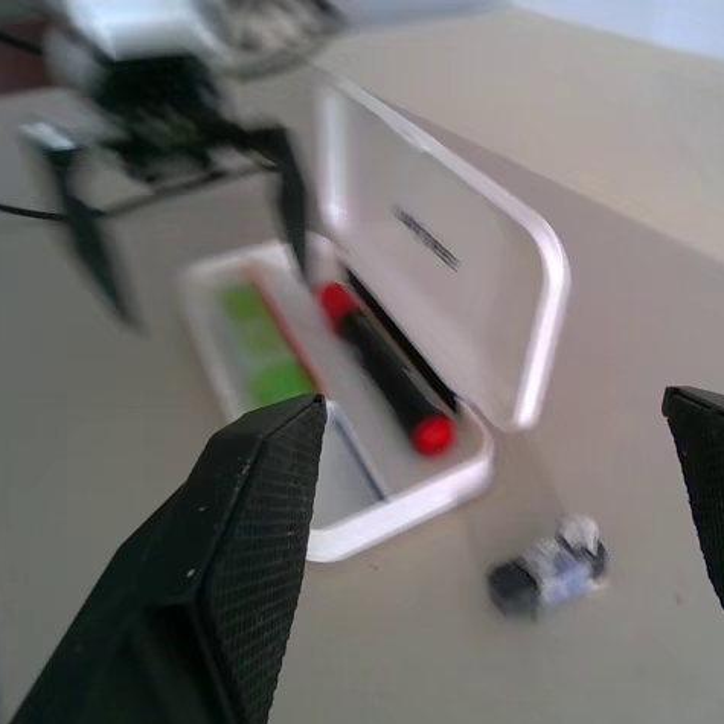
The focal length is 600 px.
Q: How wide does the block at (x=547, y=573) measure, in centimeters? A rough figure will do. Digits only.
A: 2
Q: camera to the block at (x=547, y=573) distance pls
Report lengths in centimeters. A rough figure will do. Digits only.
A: 19
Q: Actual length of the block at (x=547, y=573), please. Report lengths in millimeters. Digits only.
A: 40
